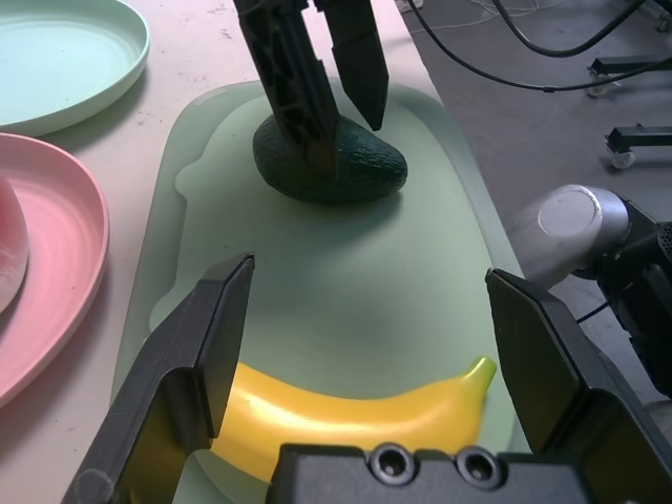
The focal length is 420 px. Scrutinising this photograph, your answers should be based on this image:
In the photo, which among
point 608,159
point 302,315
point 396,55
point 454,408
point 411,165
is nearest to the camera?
point 454,408

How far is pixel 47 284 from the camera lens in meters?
0.215

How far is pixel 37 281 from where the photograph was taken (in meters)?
0.216

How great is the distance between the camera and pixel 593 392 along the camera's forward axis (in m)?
0.076

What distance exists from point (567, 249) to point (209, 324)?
0.428 m

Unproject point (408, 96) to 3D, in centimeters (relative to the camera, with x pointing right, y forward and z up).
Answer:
(5.9, 33.6, 12.9)

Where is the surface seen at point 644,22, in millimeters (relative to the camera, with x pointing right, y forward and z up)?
(1448, 1937, 1090)

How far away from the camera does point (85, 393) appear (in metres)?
0.189

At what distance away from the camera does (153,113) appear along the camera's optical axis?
31.2cm

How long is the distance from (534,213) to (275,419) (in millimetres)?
402

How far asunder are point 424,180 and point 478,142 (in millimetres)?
1322

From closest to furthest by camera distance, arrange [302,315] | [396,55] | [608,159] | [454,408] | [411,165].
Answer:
[454,408] → [302,315] → [411,165] → [396,55] → [608,159]

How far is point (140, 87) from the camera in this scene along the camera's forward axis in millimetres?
331

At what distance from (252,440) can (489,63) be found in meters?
1.963

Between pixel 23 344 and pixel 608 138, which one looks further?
pixel 608 138

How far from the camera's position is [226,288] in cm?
10.1

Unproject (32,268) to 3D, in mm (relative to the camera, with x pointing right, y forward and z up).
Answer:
(-162, 220, -7)

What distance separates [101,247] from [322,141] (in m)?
0.132

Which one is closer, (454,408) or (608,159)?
(454,408)

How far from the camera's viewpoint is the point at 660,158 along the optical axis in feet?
4.674

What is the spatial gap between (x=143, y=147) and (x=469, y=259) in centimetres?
23.2

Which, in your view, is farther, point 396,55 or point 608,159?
point 608,159

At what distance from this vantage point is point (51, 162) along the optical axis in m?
0.242
